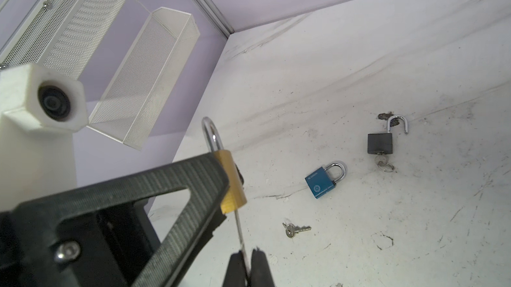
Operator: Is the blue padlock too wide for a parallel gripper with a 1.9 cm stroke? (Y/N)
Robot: Y.
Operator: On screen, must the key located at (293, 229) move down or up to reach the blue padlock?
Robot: Up.
